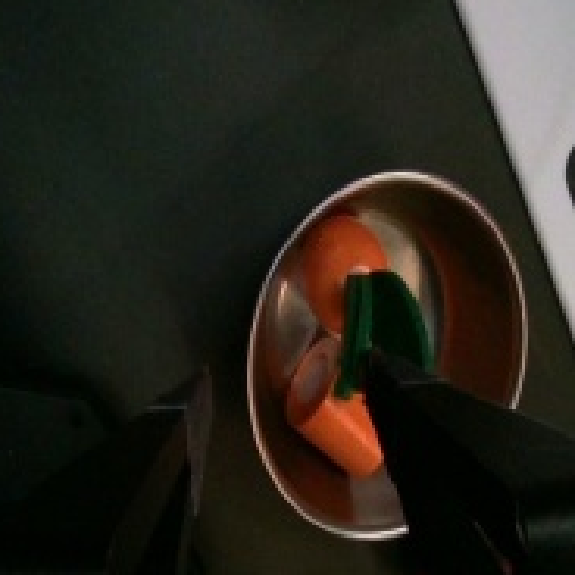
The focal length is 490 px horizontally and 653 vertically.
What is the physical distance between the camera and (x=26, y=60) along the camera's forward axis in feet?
0.68

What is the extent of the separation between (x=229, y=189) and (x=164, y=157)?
31 millimetres

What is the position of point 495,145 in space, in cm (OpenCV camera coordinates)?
(10.4, -5.4, 24.8)

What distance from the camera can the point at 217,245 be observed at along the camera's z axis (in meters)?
0.23

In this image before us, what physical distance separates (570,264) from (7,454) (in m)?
0.29

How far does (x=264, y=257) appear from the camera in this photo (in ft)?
0.77

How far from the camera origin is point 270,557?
262 mm

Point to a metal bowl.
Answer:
[473, 276]

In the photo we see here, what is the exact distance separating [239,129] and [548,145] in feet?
0.54

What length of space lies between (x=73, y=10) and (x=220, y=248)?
97 millimetres

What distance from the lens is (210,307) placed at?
9.22 inches

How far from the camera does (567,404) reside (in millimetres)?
289

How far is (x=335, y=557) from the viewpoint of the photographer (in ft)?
0.86

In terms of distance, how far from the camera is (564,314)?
27.9 centimetres

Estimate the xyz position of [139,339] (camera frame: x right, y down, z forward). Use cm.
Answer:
(-7.1, 1.9, 23.3)
